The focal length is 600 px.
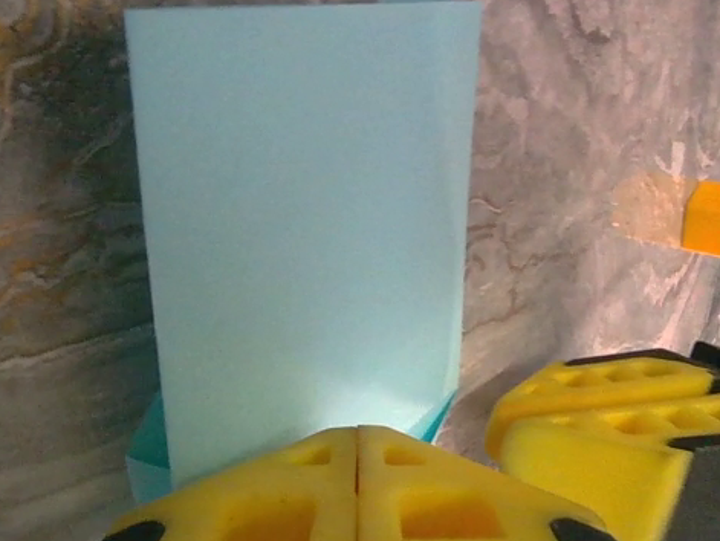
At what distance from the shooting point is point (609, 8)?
0.190 metres

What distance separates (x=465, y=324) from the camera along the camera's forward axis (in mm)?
166

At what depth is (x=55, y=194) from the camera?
0.231ft

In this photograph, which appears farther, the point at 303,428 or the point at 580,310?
the point at 580,310

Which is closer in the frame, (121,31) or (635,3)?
(121,31)

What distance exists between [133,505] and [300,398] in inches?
1.32

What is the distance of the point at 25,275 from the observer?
0.070m

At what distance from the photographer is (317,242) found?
7.9 cm

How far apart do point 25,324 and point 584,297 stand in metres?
0.216

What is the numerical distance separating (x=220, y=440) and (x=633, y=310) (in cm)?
29.0

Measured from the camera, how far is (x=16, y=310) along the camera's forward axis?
0.071 m

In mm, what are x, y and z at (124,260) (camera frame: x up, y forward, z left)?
(1, 80, 32)

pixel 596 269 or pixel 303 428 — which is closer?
pixel 303 428

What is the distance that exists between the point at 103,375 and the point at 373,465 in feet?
0.127

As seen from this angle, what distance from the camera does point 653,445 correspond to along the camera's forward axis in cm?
13.1

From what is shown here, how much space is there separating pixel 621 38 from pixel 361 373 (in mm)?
174

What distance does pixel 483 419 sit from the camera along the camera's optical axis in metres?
0.194

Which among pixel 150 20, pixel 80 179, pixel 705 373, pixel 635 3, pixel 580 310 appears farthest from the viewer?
pixel 580 310

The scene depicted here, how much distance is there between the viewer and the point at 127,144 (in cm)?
7.6

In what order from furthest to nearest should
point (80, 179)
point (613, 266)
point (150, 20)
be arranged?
point (613, 266) → point (80, 179) → point (150, 20)

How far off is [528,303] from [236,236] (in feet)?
0.488

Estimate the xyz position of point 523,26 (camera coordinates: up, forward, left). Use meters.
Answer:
(0.062, 0.149, -0.042)

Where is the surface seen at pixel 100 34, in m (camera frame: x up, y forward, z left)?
(0.028, 0.069, 0.031)
